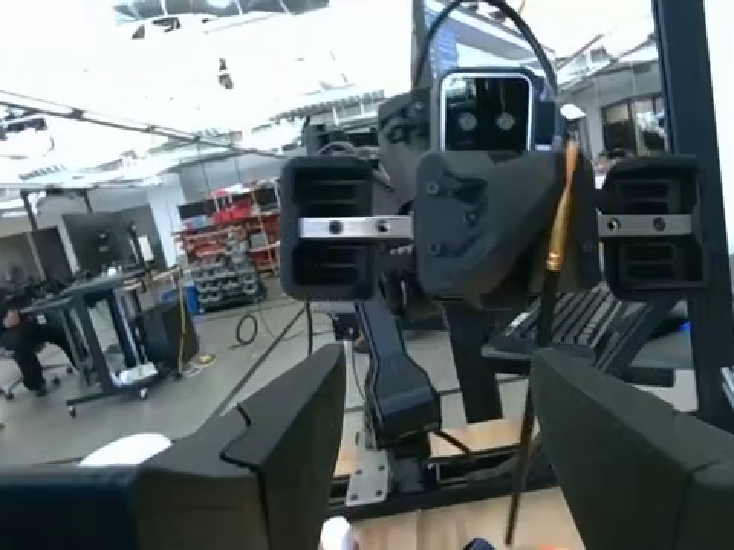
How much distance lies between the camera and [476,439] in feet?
2.238

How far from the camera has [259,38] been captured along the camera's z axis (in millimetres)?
4593

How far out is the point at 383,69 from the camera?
4669mm

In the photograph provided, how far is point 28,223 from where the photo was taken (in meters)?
4.874

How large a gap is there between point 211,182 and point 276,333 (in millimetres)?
1731

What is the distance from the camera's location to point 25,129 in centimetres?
484.5

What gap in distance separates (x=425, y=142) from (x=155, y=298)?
4.683m

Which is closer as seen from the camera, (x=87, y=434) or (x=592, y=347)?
(x=592, y=347)

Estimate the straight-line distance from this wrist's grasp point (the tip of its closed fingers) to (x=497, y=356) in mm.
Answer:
782

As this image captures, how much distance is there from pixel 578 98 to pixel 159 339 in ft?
13.756

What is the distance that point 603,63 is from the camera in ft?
13.946

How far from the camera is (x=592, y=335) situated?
0.750 metres

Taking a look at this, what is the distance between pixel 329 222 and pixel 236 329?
5.094 m

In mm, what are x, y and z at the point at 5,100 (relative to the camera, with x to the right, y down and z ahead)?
(-2540, -1231, 3609)

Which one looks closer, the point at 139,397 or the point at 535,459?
the point at 535,459

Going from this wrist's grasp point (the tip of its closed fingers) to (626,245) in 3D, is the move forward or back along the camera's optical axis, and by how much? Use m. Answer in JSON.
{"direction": "forward", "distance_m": 0.109}

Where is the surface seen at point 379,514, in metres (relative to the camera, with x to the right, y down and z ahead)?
(0.016, 0.284, 0.582)

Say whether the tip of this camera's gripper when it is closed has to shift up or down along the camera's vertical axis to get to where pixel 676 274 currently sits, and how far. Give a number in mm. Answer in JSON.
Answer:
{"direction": "up", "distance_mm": 20}

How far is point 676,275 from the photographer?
0.709ft

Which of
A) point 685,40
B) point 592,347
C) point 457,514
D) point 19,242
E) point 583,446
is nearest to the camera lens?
point 583,446

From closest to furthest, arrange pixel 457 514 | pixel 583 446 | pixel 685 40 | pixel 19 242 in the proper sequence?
pixel 583 446 → pixel 685 40 → pixel 457 514 → pixel 19 242

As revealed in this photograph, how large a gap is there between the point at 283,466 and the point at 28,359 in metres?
5.002

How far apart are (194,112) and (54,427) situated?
3.017 m

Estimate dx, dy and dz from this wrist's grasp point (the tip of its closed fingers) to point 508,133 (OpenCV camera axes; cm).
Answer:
(5.2, -8.8, 12.8)

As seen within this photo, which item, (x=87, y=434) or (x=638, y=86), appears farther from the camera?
(x=638, y=86)

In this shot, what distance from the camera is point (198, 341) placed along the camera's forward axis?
4960 millimetres

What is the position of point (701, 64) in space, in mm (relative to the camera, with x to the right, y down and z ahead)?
(325, -205, 462)
